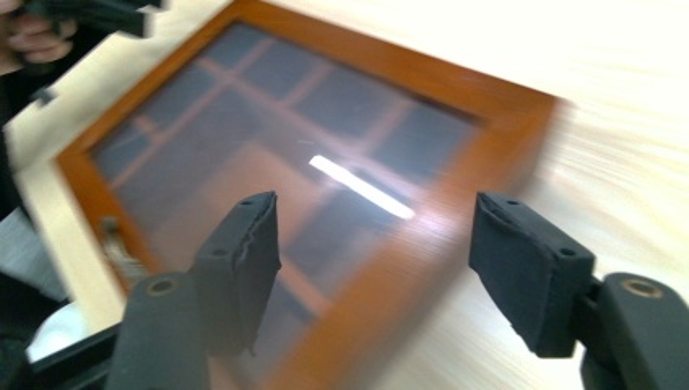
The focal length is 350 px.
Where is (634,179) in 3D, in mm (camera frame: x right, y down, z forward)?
(152, -8, 184)

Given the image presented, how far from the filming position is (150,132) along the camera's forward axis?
0.930 feet

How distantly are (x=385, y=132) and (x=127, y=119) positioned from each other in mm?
227

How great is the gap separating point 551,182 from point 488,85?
0.07m

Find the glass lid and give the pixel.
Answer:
(268, 138)

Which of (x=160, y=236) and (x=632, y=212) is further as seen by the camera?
(x=160, y=236)

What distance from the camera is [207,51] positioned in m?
0.32

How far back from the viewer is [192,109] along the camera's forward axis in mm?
283

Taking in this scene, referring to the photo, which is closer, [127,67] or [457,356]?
[457,356]

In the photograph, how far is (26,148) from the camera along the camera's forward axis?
0.39 meters

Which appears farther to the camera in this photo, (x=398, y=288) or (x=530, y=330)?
(x=398, y=288)

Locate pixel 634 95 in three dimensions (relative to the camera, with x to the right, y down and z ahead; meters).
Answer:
(0.171, -0.058, 0.206)

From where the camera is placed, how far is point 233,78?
286 mm

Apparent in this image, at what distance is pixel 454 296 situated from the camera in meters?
0.18

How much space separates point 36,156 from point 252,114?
28.4cm

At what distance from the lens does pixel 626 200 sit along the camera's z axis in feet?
0.59

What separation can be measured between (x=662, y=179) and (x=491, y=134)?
100 millimetres

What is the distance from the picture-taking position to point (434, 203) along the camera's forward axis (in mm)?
151
